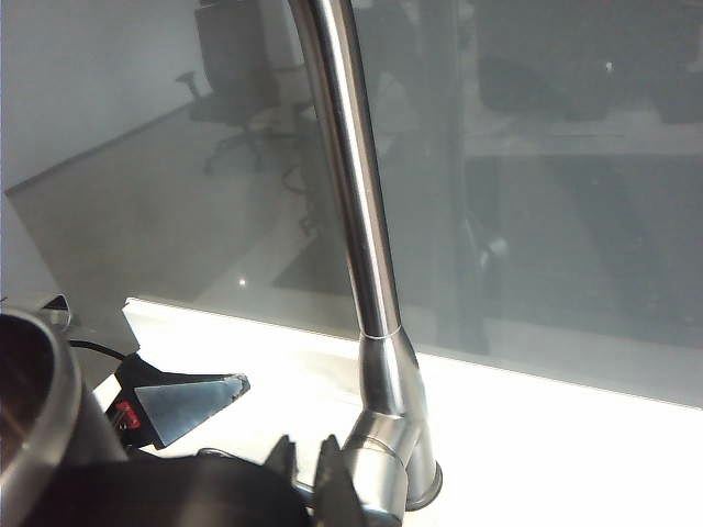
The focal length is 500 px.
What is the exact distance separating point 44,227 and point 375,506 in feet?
1.442

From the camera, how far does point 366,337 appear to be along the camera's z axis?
28.7 cm

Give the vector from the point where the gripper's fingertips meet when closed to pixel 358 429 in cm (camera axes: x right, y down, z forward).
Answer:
(0.9, 6.2, 19.9)

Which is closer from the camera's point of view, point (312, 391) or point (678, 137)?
point (678, 137)

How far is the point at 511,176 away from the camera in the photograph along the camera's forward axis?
11.25 inches

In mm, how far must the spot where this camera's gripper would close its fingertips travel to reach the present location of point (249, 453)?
338

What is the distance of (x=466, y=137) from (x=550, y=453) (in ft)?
0.763

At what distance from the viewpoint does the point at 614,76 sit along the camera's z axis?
0.783 ft

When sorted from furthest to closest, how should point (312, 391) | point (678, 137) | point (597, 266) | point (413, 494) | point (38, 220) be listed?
point (38, 220) → point (312, 391) → point (413, 494) → point (597, 266) → point (678, 137)

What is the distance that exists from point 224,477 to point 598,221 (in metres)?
0.263

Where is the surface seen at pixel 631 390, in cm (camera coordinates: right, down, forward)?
(18.1, 8.5, 33.3)

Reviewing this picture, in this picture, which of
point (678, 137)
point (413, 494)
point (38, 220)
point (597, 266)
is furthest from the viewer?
point (38, 220)

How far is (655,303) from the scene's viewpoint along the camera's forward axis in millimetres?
293

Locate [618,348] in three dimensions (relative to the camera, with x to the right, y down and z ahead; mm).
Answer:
(166, 55, 319)

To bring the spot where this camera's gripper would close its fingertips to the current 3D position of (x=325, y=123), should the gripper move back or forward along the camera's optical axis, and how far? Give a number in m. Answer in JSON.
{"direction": "forward", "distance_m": 0.128}

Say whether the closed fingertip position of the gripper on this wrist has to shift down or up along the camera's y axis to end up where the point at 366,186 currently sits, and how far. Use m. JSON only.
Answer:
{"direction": "up", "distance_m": 0.074}

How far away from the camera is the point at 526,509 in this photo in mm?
326

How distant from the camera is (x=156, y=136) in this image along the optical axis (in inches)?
14.77

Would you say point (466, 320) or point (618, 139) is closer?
point (618, 139)

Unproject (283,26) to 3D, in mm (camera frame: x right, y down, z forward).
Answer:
(-42, -134, 286)

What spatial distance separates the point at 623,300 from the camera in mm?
300

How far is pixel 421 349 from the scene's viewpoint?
0.389 metres

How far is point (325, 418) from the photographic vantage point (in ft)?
1.379

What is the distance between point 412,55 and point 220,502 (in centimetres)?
24.9

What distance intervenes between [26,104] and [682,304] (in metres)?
0.499

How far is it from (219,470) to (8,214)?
0.567 meters

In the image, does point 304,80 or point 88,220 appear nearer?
point 304,80
